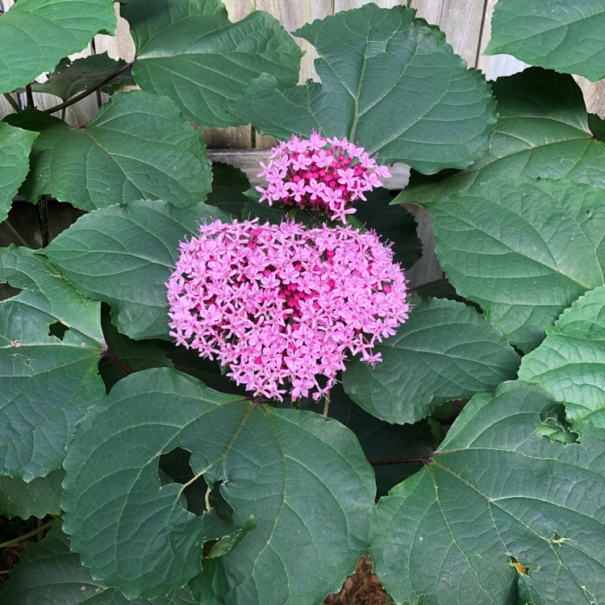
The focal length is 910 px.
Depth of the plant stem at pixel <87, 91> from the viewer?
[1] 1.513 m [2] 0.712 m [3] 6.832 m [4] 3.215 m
2
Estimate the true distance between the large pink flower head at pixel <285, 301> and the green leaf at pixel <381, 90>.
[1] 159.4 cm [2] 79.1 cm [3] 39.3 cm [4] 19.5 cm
4
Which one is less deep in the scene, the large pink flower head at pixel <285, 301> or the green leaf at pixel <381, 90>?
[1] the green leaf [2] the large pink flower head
2
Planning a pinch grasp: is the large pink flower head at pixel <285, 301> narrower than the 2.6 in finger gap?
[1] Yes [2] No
2
